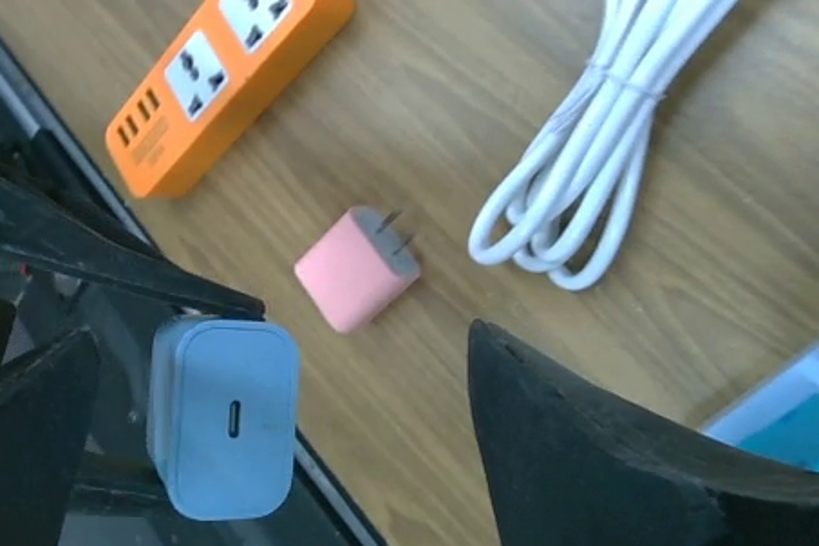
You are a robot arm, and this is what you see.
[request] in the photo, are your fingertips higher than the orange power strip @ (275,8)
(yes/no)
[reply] No.
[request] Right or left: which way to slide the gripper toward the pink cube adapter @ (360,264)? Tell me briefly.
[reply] The pink cube adapter @ (360,264)? right.
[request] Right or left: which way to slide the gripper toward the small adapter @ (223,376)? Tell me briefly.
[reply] The small adapter @ (223,376)? left.
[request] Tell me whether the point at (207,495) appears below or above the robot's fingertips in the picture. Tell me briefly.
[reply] In the picture, the point at (207,495) is below the robot's fingertips.
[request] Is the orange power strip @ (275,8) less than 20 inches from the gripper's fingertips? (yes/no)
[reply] Yes.
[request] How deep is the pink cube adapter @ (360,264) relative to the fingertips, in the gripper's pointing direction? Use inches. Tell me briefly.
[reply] Approximately 5 inches.
